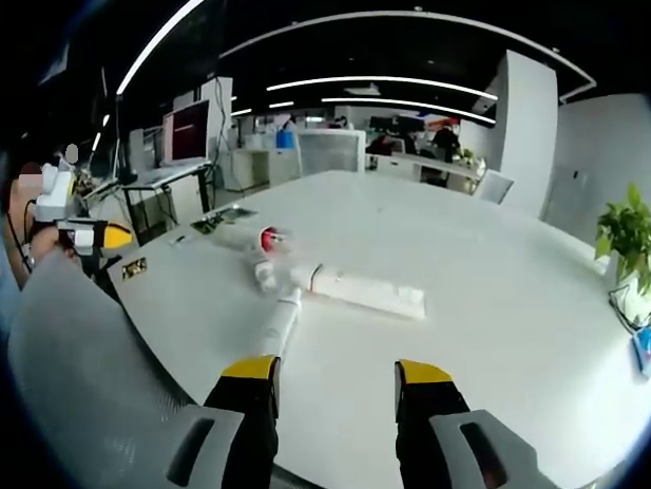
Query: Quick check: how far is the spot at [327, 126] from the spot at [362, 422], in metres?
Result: 6.021 m
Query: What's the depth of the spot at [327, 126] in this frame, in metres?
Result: 5.223 m
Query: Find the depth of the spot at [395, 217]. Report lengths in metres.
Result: 0.576 m
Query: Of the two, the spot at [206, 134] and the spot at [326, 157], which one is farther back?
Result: The spot at [326, 157]
